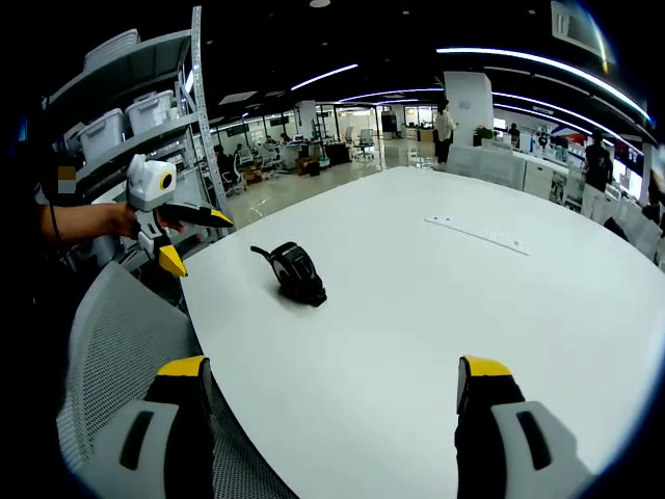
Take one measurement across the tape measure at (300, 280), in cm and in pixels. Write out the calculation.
Real span ≈ 11.2 cm
Endpoints: (276, 248), (318, 305)
Apparent span = √((318 - 276)² + (305 - 248)²) = 71 px
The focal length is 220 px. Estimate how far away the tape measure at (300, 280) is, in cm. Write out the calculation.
Distance from the camera = focal length × real span / apparent span = 220 × 11.2 / 71 = 34.7 cm
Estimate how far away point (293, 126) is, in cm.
551.9
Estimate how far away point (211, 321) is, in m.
0.34
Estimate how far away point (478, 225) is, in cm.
49.5
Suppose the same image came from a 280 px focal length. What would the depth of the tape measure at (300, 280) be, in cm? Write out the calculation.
Distance from the camera = focal length × real span / apparent span = 280 × 11.2 / 71 = 44.2 cm
